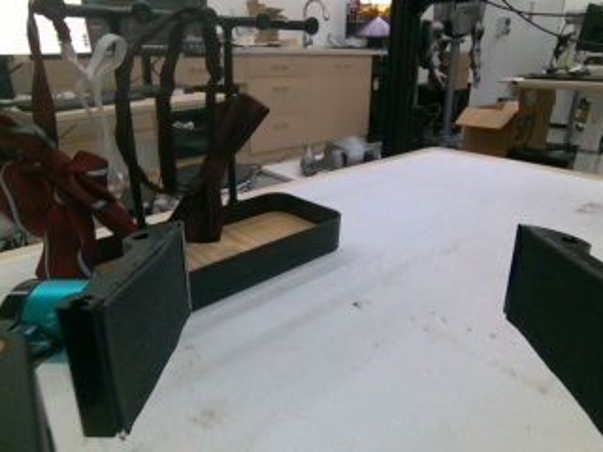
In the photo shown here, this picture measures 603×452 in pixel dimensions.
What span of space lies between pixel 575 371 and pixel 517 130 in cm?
244.9

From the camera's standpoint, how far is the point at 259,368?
22.8 centimetres

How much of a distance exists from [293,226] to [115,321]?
0.327m

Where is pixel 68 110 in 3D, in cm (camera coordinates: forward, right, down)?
(128.3, -72.8, -36.3)

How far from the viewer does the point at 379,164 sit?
0.642 meters

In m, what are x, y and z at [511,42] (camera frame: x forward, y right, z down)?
(4.275, 2.230, -1.951)

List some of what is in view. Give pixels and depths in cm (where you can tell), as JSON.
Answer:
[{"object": "tray", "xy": [285, 247], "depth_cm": 32.0}, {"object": "bow ties", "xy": [49, 194]}]

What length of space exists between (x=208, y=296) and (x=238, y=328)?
0.118 ft

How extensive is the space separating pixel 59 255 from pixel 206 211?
0.371 ft

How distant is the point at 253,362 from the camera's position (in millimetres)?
232

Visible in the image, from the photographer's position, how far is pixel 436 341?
247 millimetres

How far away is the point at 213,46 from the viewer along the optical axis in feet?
0.971

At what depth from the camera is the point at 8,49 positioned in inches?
53.73

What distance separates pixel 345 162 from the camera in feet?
8.475

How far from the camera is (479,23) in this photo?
3215mm

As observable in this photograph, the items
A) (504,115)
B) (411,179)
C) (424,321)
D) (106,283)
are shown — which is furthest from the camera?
(504,115)

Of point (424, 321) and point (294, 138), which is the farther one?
point (294, 138)
